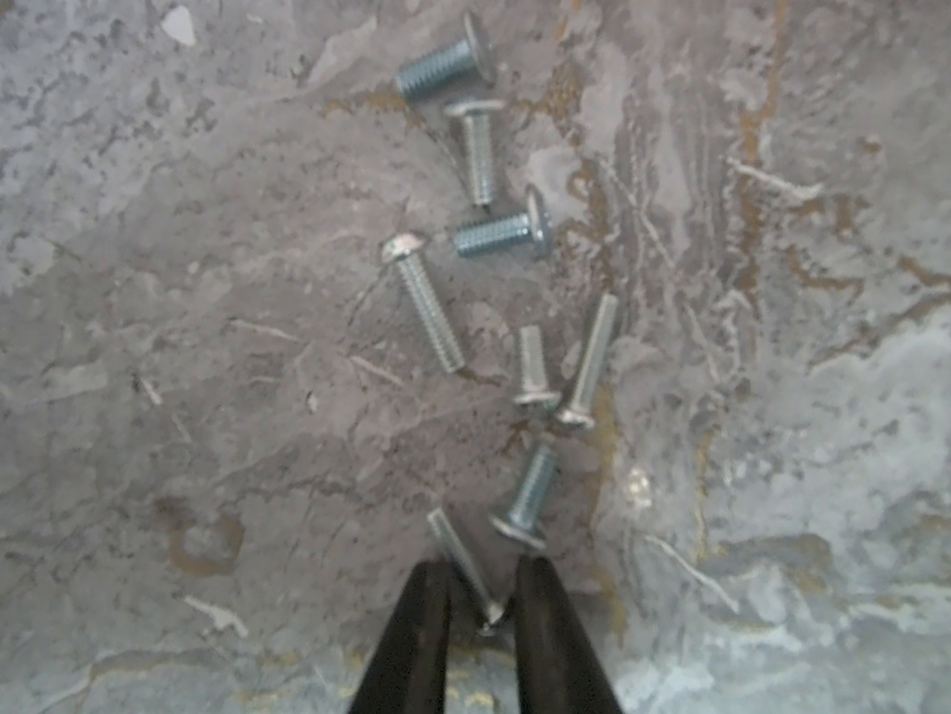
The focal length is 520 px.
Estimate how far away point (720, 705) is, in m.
0.096
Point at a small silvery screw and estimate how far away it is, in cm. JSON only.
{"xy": [461, 60], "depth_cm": 8.2}
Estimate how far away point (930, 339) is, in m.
0.088
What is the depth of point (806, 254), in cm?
8.7
